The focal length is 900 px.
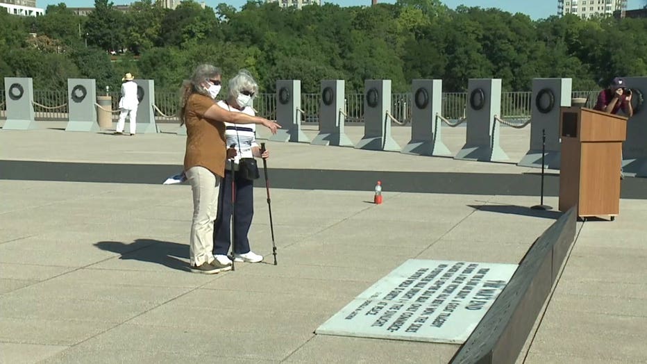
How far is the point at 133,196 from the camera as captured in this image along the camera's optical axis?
13.5 metres

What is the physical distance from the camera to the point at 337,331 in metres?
6.33

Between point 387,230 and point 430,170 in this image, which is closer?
point 387,230

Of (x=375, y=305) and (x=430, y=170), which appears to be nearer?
(x=375, y=305)

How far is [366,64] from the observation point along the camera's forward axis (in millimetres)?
75812

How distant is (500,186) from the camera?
14.6 meters

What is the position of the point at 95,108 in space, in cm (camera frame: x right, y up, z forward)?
(-746, 240, 2944)

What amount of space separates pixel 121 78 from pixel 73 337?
73.2 metres

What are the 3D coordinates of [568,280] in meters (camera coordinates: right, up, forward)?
(2.17, -0.87, 7.95)

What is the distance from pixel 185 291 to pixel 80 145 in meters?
16.6

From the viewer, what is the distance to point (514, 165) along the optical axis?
18188mm

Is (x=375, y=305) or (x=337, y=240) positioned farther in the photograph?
(x=337, y=240)

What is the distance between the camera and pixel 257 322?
6.64 m

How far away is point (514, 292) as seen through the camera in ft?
20.6

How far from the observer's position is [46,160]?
19.0 metres

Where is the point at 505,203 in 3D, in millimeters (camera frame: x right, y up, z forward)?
(2567, -308, 12672)

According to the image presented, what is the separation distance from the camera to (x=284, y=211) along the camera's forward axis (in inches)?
473

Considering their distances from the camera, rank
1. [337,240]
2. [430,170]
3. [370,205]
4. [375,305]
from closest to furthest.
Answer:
[375,305] → [337,240] → [370,205] → [430,170]

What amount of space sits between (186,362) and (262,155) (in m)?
3.02

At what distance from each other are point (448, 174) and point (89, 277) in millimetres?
9465

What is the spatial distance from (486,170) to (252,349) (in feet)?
38.9

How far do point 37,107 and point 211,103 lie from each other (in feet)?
117

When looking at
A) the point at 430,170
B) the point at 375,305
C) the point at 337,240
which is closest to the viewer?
the point at 375,305
